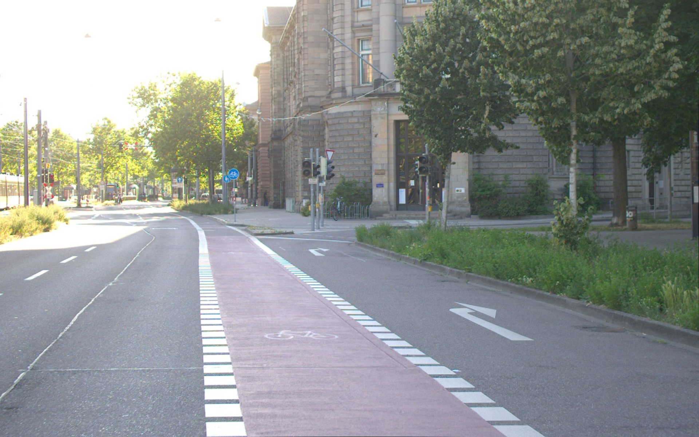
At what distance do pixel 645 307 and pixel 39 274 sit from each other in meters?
12.0

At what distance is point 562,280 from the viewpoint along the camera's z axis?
735 inches

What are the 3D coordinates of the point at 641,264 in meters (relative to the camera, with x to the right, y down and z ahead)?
(4.15, 0.70, 17.56)

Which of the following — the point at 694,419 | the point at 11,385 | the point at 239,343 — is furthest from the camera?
the point at 239,343

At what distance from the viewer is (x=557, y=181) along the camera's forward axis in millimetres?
68174

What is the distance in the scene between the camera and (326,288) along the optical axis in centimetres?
2028

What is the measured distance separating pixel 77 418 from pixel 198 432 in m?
1.05

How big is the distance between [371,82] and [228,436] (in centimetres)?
6496

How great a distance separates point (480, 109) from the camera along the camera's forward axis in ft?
122

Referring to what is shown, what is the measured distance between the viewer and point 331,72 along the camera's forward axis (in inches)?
3117

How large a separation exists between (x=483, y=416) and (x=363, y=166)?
208ft

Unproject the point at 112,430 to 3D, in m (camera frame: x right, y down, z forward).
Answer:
(-1.49, 1.37, 7.93)

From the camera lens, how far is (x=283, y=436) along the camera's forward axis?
782cm

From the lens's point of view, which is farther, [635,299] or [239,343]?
[635,299]

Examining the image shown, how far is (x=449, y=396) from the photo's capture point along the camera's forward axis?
9.45 m

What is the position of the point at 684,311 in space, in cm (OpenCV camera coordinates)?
(401, 114, 1480)

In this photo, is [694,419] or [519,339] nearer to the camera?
[694,419]

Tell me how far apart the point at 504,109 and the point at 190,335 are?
82.3 ft

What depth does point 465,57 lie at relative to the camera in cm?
3764

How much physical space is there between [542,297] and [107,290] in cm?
676

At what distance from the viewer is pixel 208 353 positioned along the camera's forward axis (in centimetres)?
1180

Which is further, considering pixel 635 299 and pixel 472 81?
pixel 472 81

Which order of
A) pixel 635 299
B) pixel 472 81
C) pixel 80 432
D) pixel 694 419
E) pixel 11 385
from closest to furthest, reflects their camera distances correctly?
pixel 80 432
pixel 694 419
pixel 11 385
pixel 635 299
pixel 472 81
